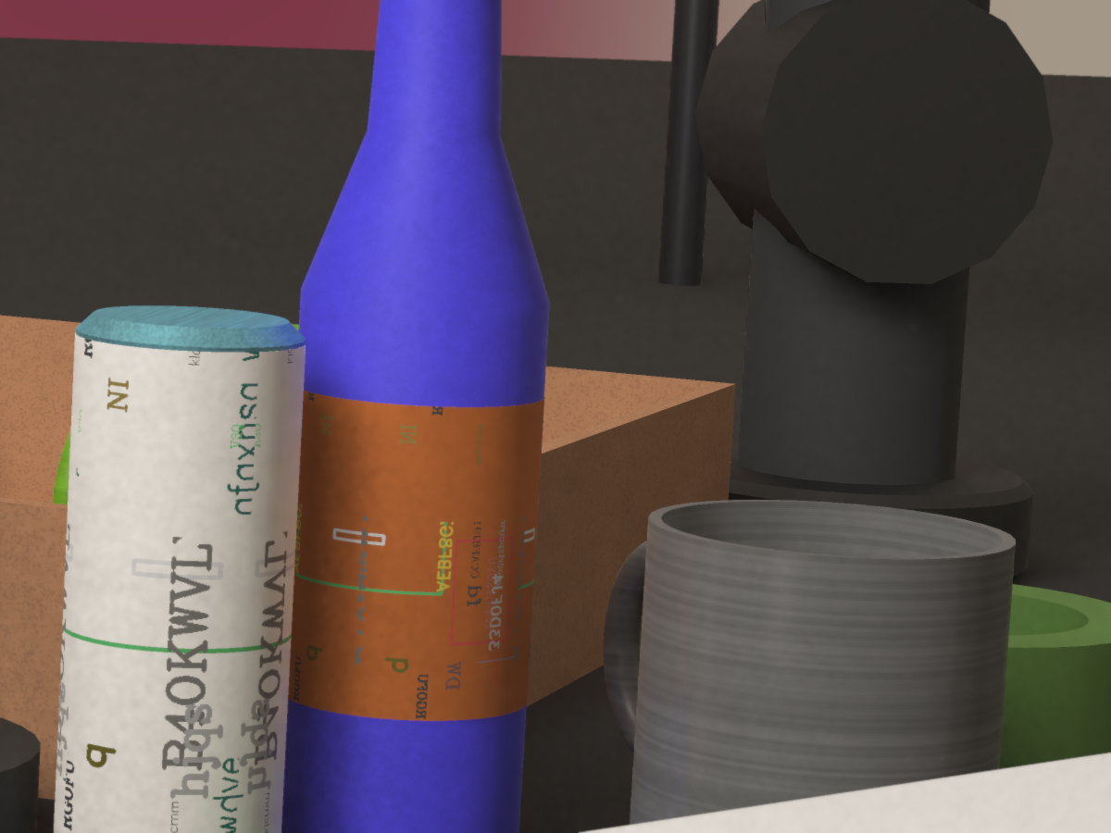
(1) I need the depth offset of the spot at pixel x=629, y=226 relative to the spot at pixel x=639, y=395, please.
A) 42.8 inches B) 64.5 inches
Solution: B
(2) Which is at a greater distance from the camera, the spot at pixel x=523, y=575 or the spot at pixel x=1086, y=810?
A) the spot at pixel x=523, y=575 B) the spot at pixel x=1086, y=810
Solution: A
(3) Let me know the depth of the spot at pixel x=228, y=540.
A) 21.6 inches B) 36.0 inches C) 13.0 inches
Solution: B
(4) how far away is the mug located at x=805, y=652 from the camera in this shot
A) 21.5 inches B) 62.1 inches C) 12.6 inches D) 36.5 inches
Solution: D
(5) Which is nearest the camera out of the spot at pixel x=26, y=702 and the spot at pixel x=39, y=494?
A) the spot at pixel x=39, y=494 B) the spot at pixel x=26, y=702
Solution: B
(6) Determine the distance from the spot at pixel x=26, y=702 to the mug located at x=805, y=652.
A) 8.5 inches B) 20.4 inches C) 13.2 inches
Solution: A
